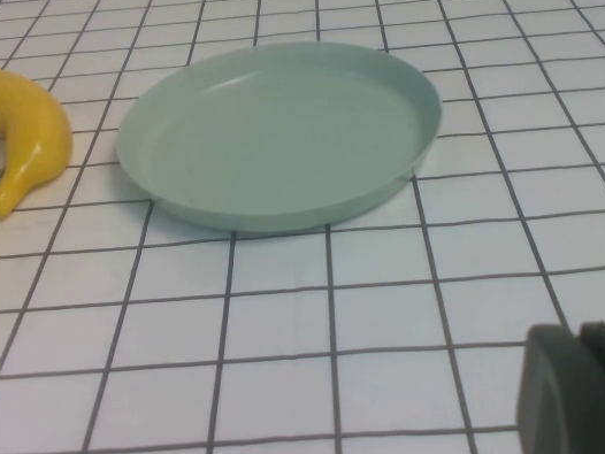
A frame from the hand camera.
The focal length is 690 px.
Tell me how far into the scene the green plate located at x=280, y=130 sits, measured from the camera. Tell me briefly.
Around 42 centimeters.

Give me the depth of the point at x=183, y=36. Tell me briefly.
About 57 centimeters.

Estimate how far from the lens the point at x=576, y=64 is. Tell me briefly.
48 centimeters from the camera.

